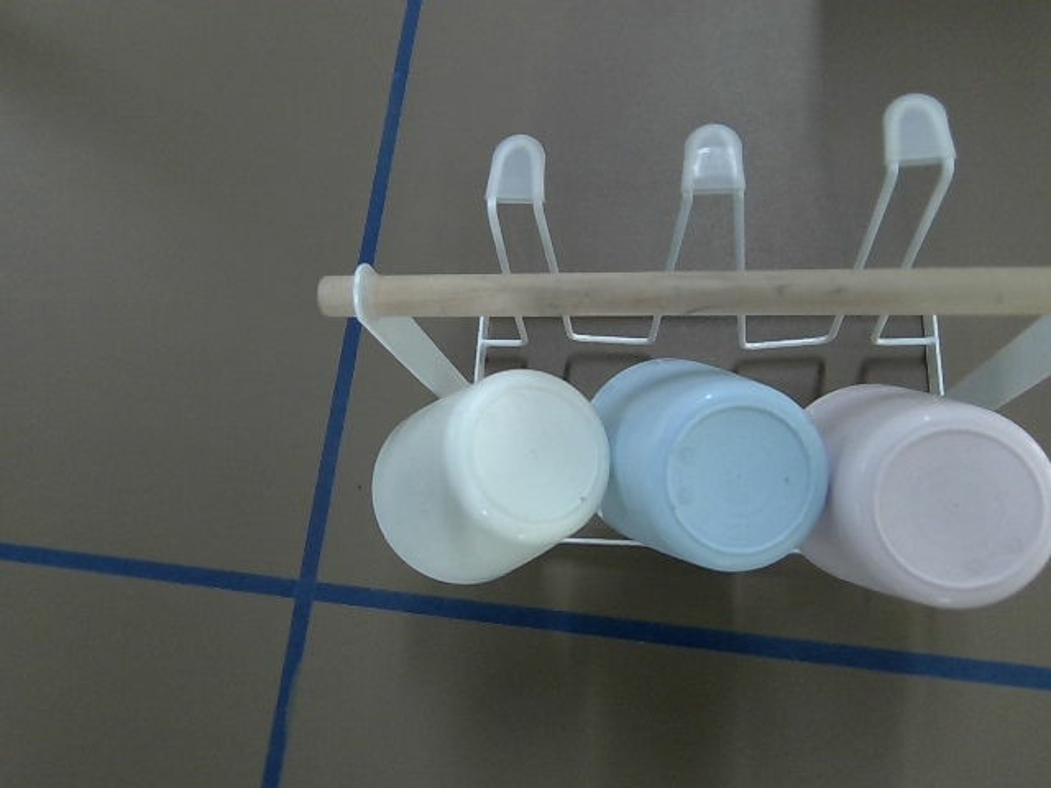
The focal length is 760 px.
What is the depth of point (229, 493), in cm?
42.6
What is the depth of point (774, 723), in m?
0.348
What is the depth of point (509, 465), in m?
0.234
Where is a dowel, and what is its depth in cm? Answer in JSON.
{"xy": [889, 291], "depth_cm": 21.4}
